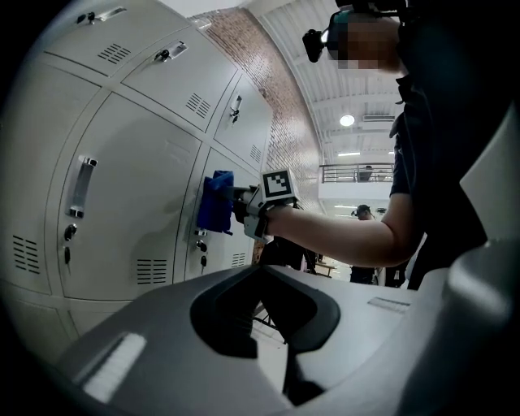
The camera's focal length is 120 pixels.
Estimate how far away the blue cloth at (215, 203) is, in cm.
31.4
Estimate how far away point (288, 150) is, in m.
1.97
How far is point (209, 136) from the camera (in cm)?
31.6
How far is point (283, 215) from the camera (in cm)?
24.6
